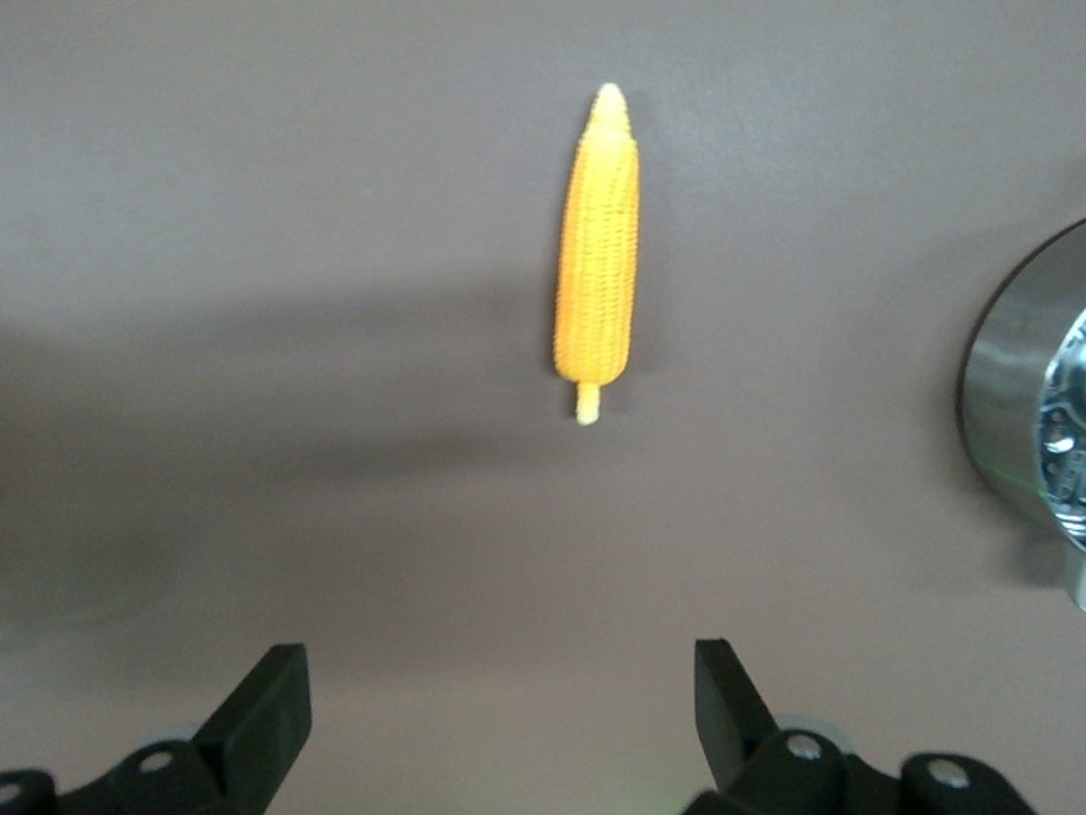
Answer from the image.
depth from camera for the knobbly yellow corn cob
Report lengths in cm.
roughly 40.1 centimeters
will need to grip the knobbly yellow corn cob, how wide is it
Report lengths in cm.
roughly 5.0 centimeters
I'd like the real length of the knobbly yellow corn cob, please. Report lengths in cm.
roughly 21.7 centimeters
